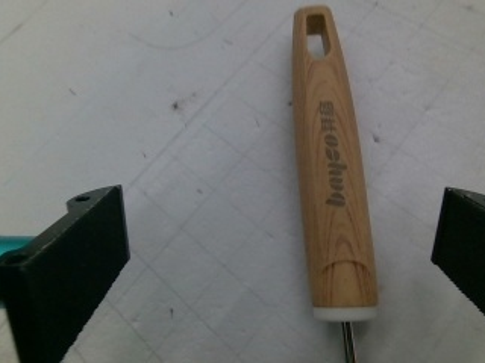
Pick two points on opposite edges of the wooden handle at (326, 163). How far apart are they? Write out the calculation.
Actual size ≈ 2.3 cm
Opposite edges: (297, 167), (362, 159)
Size in pixels = √((362 - 297)² + (167 - 159)²) = 65 px
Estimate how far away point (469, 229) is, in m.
0.081
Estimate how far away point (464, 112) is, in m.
0.132
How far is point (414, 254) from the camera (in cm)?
11.7
